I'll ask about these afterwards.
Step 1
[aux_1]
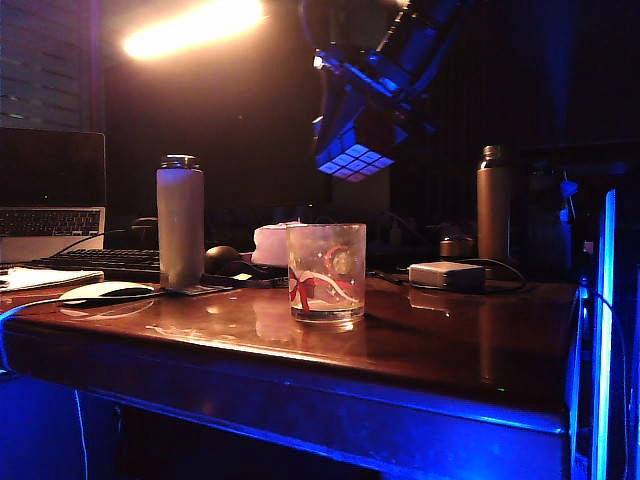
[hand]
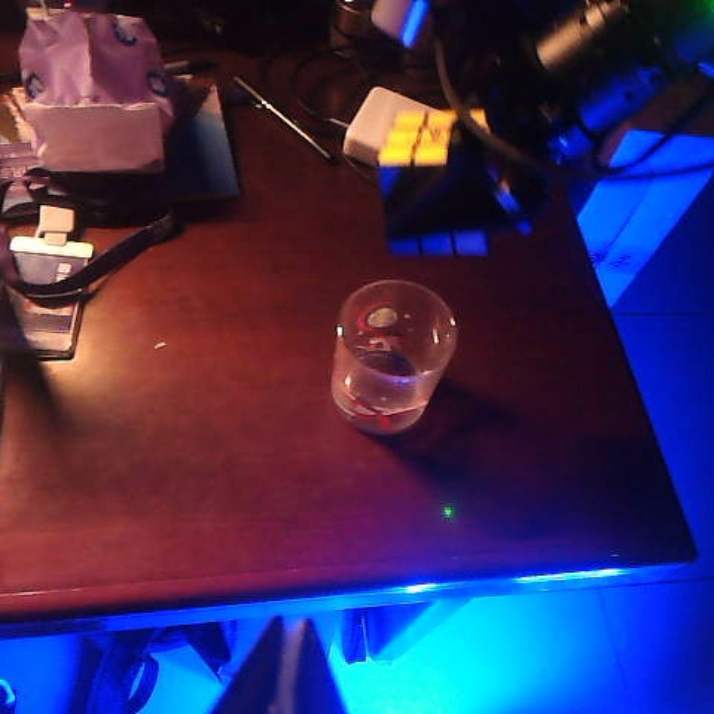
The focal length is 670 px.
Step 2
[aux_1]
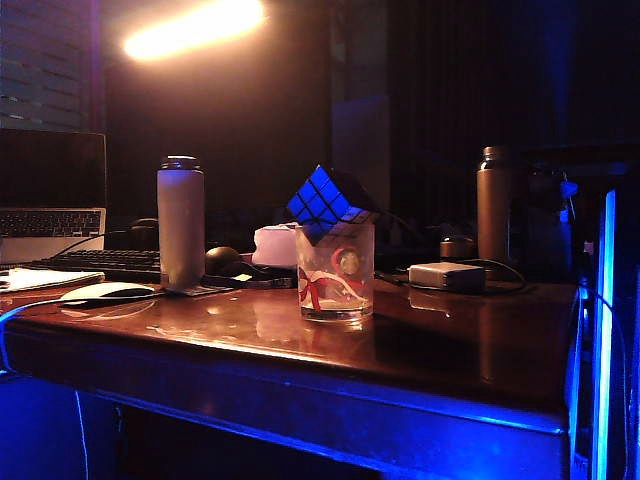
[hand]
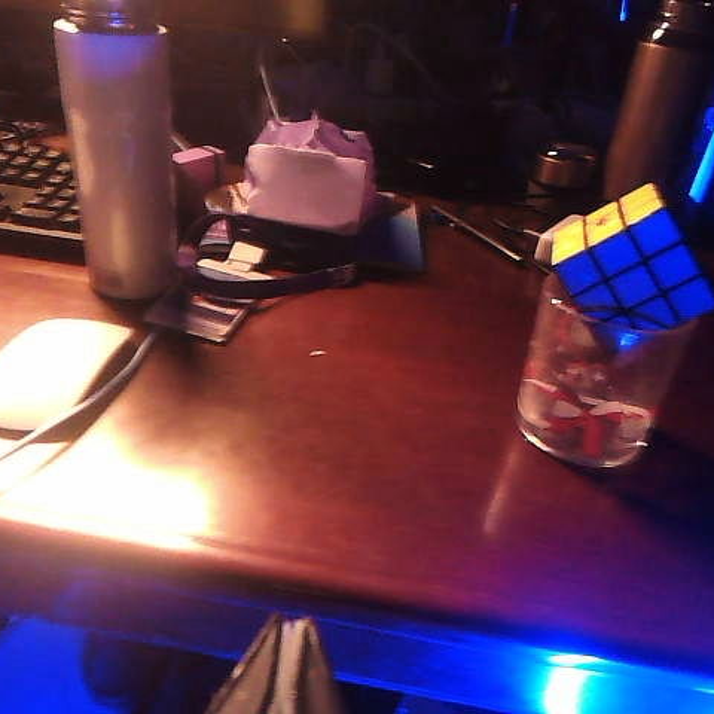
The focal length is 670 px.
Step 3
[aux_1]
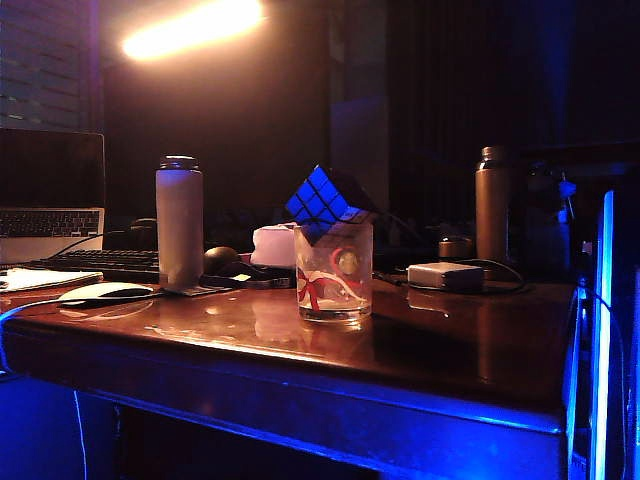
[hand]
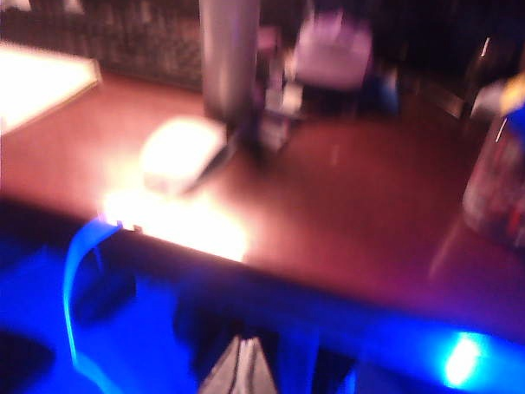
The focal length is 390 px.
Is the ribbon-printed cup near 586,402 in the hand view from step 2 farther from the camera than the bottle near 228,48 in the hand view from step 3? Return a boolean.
False
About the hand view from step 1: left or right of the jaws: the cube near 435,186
Right
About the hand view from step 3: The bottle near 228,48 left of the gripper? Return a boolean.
True
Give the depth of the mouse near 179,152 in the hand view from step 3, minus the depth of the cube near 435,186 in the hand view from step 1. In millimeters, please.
56mm
